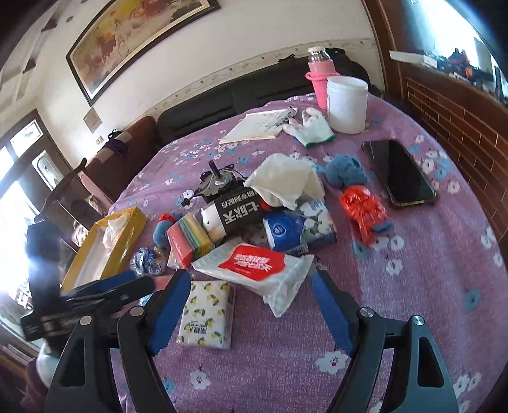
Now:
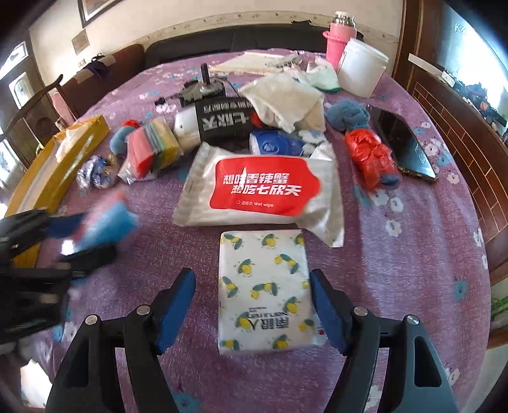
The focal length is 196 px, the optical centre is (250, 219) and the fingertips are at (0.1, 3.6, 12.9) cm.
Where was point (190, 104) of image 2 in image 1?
[210, 201]
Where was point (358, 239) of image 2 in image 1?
[358, 289]
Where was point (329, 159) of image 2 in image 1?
[327, 227]
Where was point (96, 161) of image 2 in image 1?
[145, 254]
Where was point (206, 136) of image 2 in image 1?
[229, 228]
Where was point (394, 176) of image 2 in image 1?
[386, 223]
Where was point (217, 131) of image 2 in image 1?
[237, 222]
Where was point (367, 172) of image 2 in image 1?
[360, 228]
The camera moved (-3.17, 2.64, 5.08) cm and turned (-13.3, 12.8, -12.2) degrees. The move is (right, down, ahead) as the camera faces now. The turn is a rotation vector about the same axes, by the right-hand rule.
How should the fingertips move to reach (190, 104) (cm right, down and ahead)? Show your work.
Same point in image 1: (210, 201)
Lens distortion: too large to triangulate
Depth ≈ 18.9 cm
Right of the camera ≈ -6.9 cm
Down from the camera ≈ -13.2 cm
From the fingertips = (right, down, depth) - fingertips = (-6.9, -13.2, 18.9) - (0.1, 3.6, 12.9) = (-7.0, -16.8, 6.0) cm
Between the fingers? no
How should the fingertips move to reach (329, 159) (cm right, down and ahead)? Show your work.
Same point in image 1: (327, 227)
Lens distortion: too large to triangulate
Depth ≈ 15.4 cm
Right of the camera ≈ 6.8 cm
Down from the camera ≈ -5.2 cm
From the fingertips = (right, down, depth) - fingertips = (6.8, -5.2, 15.4) - (0.1, 3.6, 12.9) = (6.7, -8.8, 2.5) cm
Between the fingers? no
